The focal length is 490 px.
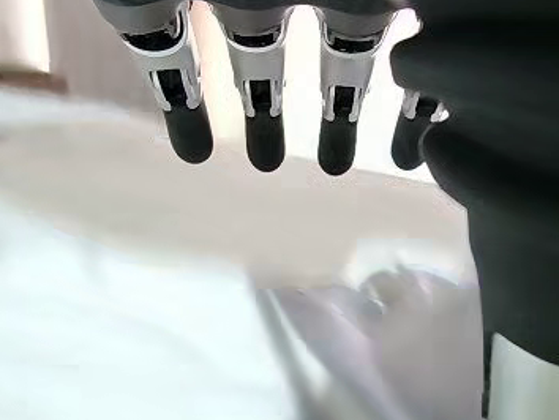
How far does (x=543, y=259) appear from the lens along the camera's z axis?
0.197 feet

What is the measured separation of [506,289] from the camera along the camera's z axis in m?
0.067

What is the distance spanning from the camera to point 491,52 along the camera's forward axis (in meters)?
0.053

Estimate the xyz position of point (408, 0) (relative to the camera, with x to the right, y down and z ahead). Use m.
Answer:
(0.015, -0.024, 0.061)

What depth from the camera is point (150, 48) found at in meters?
0.140

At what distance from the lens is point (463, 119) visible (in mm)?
62

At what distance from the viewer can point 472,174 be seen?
0.062 m

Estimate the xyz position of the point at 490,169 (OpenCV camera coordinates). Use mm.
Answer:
(26, -5, 61)

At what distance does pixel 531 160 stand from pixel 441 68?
0.015m

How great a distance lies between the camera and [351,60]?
0.497 ft

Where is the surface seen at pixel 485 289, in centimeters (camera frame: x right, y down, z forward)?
(3.0, 1.2, 7.1)

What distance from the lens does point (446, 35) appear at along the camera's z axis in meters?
0.058

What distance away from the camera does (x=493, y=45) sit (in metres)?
0.053

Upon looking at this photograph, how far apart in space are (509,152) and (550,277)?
0.055ft
